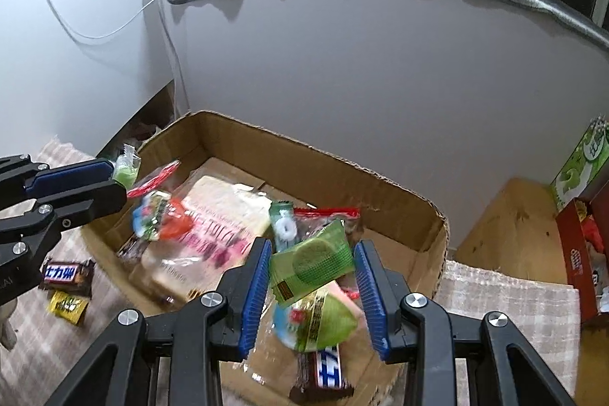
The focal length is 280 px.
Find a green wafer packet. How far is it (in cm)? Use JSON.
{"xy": [313, 261], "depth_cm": 11.7}
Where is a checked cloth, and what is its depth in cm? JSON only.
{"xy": [510, 298], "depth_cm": 18.8}
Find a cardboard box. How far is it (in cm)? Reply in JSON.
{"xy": [428, 225], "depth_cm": 20.0}
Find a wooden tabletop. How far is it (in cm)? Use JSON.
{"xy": [505, 234], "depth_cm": 55.8}
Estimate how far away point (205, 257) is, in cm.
19.0
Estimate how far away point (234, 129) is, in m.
0.256
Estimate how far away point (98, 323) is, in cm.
17.6
